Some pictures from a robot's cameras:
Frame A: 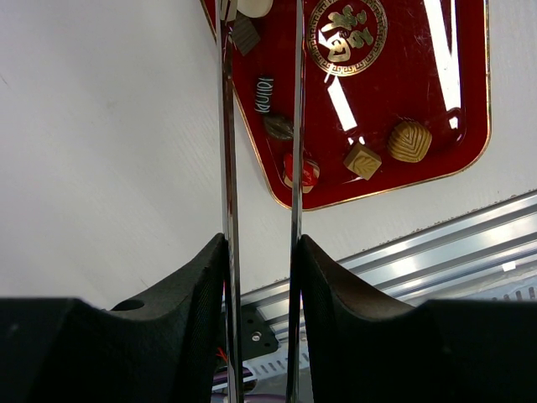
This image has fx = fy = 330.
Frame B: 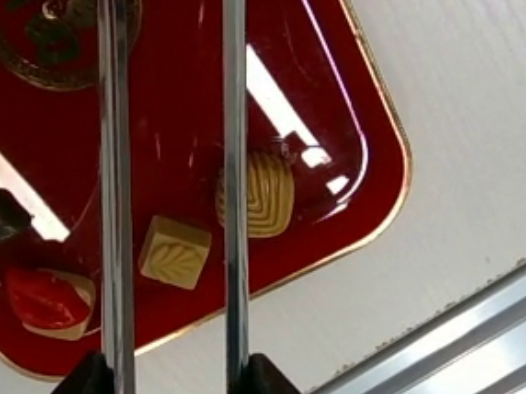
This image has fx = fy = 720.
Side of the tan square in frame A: right.
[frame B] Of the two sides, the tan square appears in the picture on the left.
